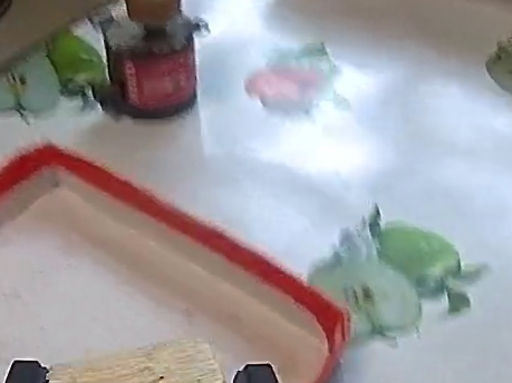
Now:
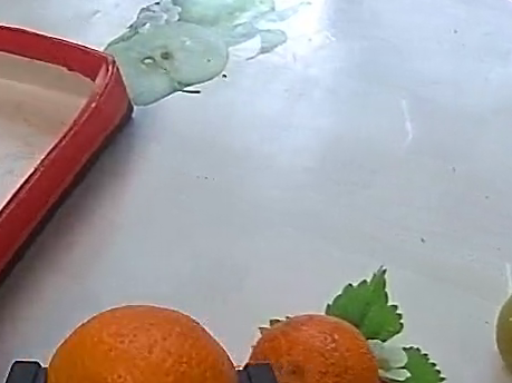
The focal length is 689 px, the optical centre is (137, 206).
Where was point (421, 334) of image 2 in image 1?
out of view
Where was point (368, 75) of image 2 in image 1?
out of view
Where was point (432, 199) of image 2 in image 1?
out of view
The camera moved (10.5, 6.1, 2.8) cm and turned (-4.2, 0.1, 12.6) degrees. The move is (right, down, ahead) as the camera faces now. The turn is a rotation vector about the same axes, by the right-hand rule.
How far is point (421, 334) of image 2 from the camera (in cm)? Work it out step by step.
Match in image 1: out of view, so can't triangulate
Depth by eye: about 19.1 cm
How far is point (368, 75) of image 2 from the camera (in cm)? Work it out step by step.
Match in image 1: out of view, so can't triangulate
Depth by eye: about 26.3 cm
